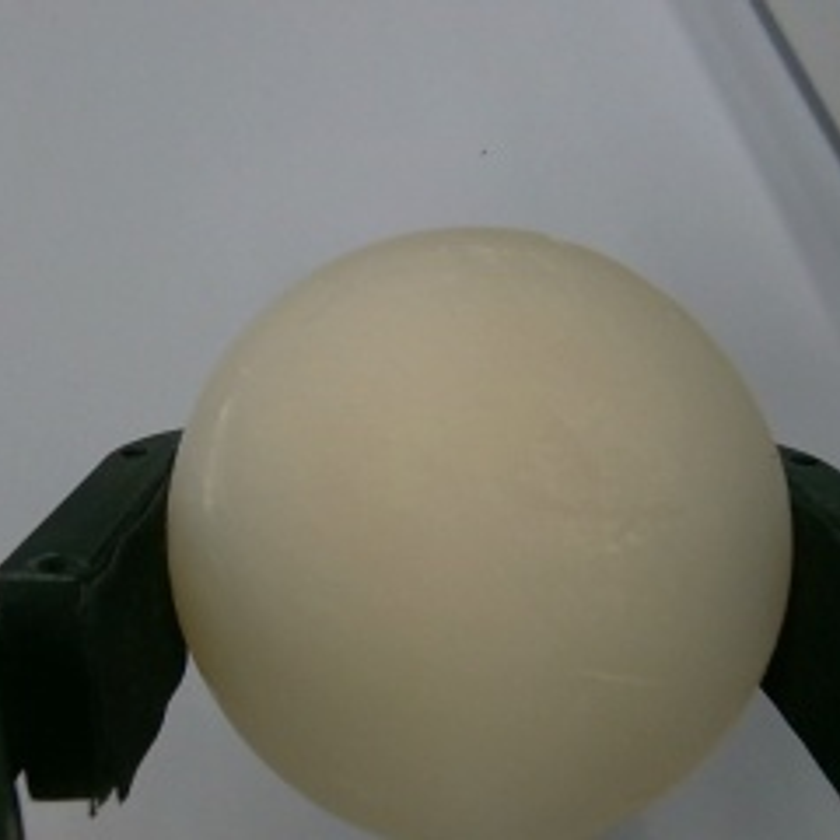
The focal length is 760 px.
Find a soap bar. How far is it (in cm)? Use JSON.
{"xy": [481, 502], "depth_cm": 6.8}
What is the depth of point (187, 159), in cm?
17.2
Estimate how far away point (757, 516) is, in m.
0.074
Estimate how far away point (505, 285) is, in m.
0.074
